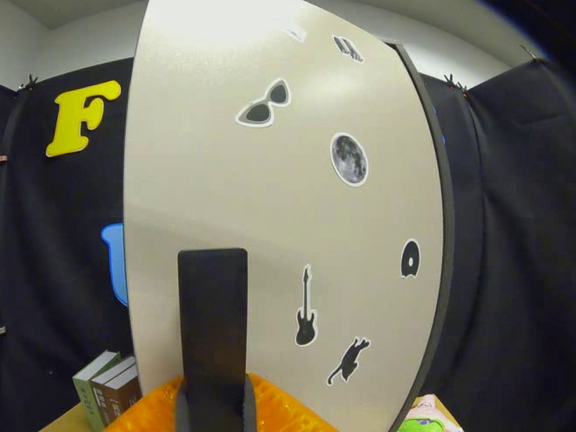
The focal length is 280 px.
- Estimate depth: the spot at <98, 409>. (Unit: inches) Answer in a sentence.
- The estimated depth of the spot at <98, 409> from the camera is 8.8 inches.
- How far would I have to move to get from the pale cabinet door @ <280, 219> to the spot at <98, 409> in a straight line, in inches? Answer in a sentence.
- Measured in 3D, the distance from the pale cabinet door @ <280, 219> to the spot at <98, 409> is 14.8 inches.
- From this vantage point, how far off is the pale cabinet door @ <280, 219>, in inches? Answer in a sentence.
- The camera is separated from the pale cabinet door @ <280, 219> by 5.7 inches.
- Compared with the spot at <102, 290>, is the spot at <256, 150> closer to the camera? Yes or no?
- yes
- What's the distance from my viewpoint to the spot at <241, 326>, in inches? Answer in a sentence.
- Measured from the camera, the spot at <241, 326> is 4.1 inches away.
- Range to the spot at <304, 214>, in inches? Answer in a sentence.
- Measured from the camera, the spot at <304, 214> is 6.0 inches away.
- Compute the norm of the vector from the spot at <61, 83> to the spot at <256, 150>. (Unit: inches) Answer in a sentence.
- The straight-line distance between the spot at <61, 83> and the spot at <256, 150> is 40.2 inches.
